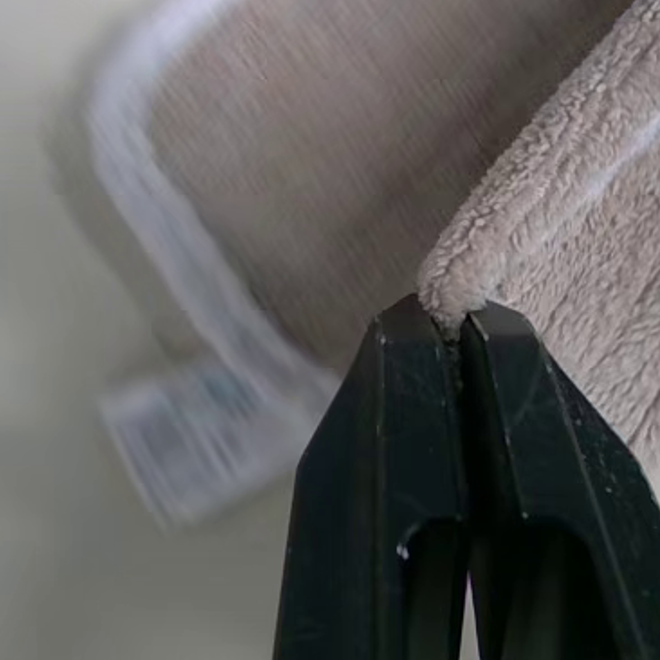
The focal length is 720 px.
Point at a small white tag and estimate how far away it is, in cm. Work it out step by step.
Location: (175, 433)
Edge pixels: (129, 472), (264, 400)
Size in the image = sqrt((264 - 129)^2 + (472 - 400)^2) = 153 px
True size: about 2.6 cm
Depth = focal length * true size / size in the image = 720 * 2.6 / 153 = 12.2 cm
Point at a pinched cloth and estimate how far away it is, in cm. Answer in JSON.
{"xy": [599, 264], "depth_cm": 11.3}
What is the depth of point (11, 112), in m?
0.135
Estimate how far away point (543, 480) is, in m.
0.063
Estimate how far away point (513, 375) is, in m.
0.072
